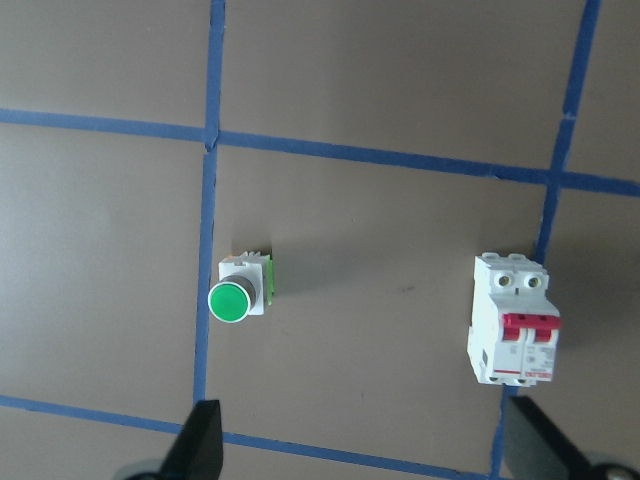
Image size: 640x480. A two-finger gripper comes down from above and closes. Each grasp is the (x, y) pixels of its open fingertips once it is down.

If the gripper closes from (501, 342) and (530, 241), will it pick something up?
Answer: No

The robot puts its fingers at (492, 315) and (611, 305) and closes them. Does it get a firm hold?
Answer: No

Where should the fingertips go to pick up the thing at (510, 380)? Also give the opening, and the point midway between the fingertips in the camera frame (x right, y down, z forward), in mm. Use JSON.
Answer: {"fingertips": [[446, 328], [578, 325]], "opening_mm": 81, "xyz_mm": [118, 57, 294]}

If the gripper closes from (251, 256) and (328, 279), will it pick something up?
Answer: No

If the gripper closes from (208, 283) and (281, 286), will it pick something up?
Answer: Yes

